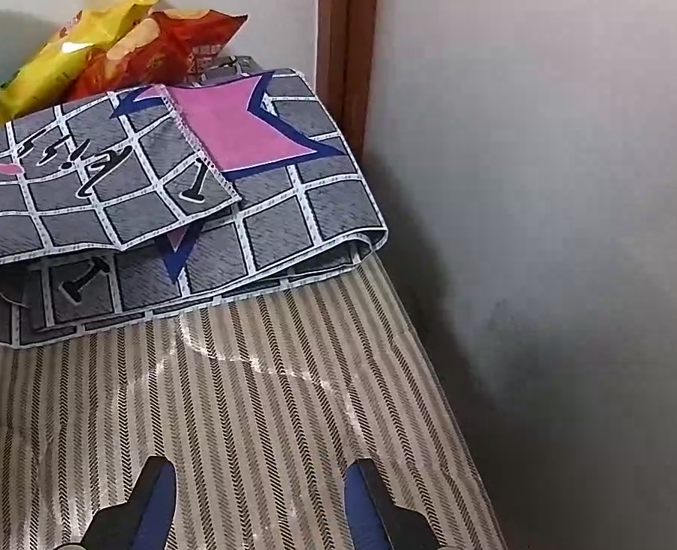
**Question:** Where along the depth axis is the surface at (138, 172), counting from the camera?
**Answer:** The camera sees the surface at (138, 172) at a depth of 0.269 m.

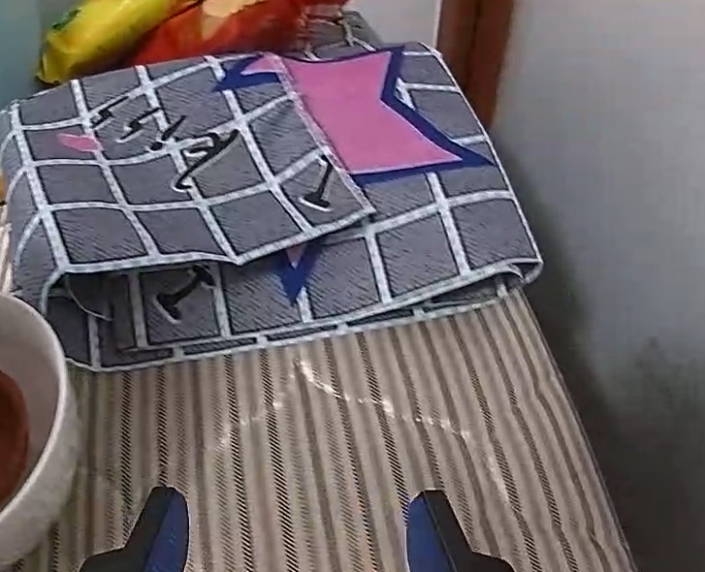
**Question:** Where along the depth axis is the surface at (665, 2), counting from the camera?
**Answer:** The camera sees the surface at (665, 2) at a depth of 0.305 m.

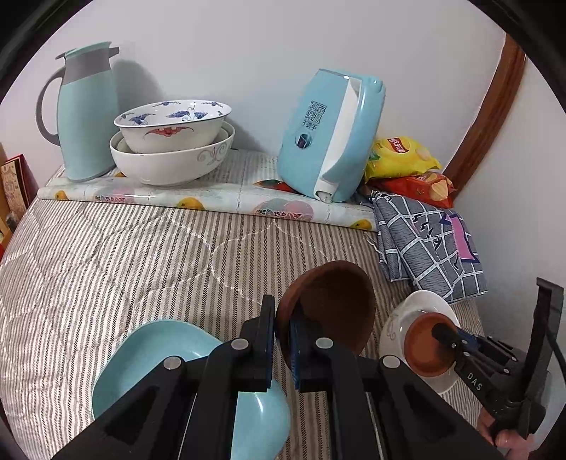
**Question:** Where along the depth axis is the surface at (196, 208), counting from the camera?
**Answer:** The camera sees the surface at (196, 208) at a depth of 0.269 m.

